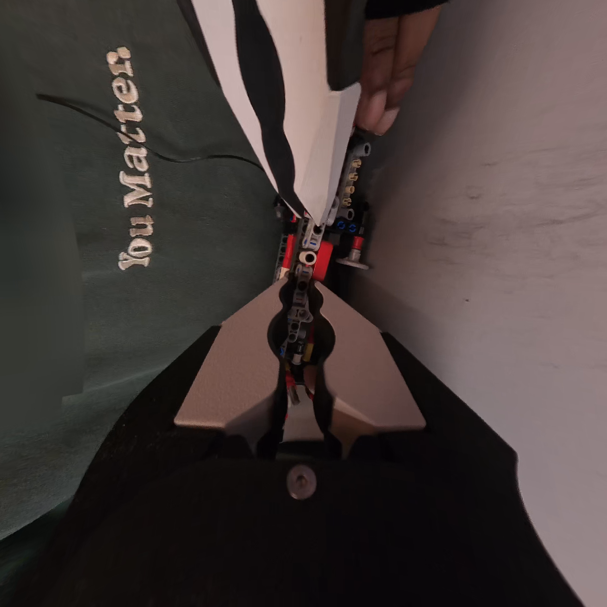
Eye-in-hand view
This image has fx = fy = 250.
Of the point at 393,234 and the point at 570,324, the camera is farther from the point at 393,234.
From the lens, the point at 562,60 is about 4.1 inches away.
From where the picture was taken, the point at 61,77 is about 5.3 inches away.
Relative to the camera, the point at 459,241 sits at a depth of 5.3 inches.
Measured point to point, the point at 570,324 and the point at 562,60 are 4.2 inches apart.
